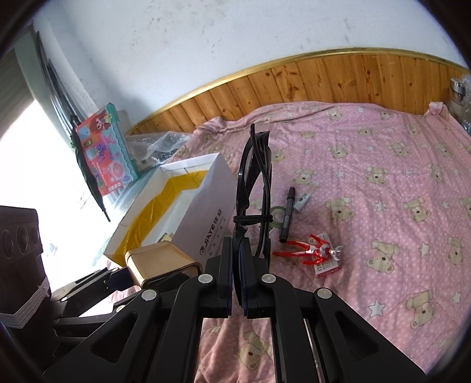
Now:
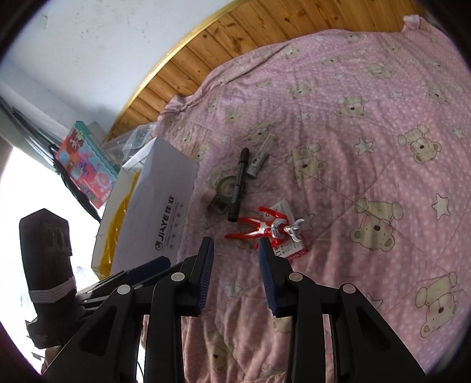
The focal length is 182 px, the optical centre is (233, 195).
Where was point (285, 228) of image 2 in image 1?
[330, 251]
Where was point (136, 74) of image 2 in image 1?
[188, 83]
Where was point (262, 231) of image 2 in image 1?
[311, 252]
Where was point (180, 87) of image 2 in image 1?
[225, 110]
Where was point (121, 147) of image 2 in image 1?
[146, 145]
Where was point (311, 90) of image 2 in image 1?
[347, 153]
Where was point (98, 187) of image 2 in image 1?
[109, 176]
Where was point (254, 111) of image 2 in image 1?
[298, 157]
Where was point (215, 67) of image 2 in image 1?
[265, 105]
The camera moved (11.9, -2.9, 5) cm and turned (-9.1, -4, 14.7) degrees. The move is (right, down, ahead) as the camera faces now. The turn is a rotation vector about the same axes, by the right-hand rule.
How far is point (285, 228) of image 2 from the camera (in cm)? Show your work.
In image 1: (330, 251)
Lens distortion: too large to triangulate
Depth by eye ~ 18.3 cm
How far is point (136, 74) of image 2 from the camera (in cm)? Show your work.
In image 1: (188, 83)
Lens distortion: too large to triangulate
Depth by eye ~ 54.9 cm
